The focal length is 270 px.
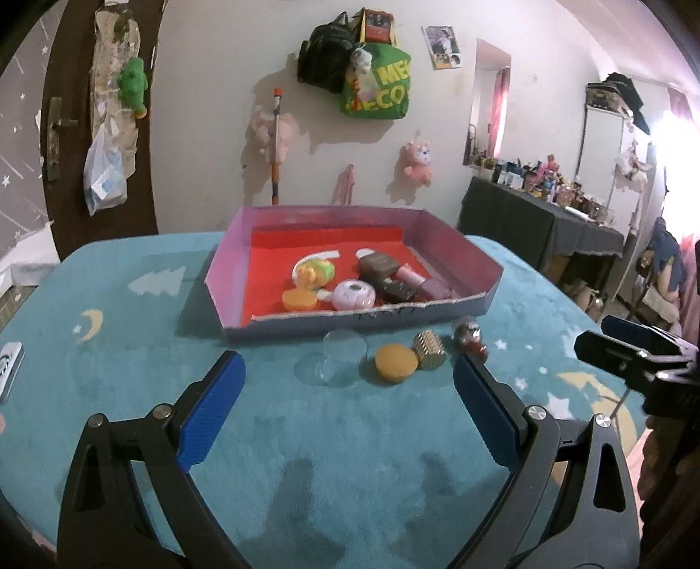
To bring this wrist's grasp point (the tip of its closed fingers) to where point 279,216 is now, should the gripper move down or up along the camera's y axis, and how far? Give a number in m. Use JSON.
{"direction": "up", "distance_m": 0.133}

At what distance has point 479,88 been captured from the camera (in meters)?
1.164

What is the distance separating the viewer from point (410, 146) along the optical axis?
4.140 feet

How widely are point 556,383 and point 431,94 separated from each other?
1.478 metres

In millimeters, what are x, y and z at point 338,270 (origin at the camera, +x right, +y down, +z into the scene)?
(-13, -13, 380)

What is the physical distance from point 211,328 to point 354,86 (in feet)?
3.711

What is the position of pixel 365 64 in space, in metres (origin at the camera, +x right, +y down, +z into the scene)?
(0.074, -0.879, 0.847)

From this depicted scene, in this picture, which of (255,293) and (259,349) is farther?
(255,293)

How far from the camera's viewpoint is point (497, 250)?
0.519 m

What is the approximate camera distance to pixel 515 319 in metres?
0.310

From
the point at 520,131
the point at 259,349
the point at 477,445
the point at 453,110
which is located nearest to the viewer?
the point at 477,445

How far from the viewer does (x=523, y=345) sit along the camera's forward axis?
0.266 metres

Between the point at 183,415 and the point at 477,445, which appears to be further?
the point at 477,445

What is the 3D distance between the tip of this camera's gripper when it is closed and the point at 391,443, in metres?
0.099

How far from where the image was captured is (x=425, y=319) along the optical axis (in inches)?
11.02

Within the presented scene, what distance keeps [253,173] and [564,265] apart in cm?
219.6

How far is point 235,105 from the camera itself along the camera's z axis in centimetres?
100.9

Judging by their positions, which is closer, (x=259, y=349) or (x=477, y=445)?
(x=477, y=445)

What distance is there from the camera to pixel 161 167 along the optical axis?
41.66 inches

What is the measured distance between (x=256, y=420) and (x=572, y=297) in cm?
235.0

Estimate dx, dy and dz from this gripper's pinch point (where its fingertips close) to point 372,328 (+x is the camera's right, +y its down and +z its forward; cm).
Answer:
(2.5, 1.4, 13.7)

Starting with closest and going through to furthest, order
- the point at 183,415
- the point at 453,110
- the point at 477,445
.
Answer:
the point at 183,415 < the point at 477,445 < the point at 453,110

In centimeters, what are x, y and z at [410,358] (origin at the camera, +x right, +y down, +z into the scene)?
(5.5, 6.9, 22.5)

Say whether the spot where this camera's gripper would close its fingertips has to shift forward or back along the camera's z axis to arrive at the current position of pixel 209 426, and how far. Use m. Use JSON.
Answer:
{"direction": "back", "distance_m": 0.058}

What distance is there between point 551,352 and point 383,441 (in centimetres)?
24.1

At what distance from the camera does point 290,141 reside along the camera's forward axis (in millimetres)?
1149

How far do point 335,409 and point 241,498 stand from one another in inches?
3.97
